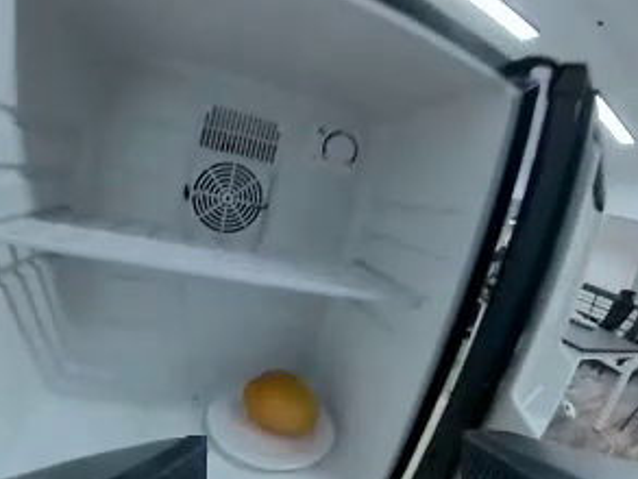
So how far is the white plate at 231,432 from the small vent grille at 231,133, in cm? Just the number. 33.2
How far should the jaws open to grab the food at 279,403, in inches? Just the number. 3.3
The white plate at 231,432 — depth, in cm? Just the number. 34.2
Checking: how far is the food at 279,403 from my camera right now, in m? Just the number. 0.352
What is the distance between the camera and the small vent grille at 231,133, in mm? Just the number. 332
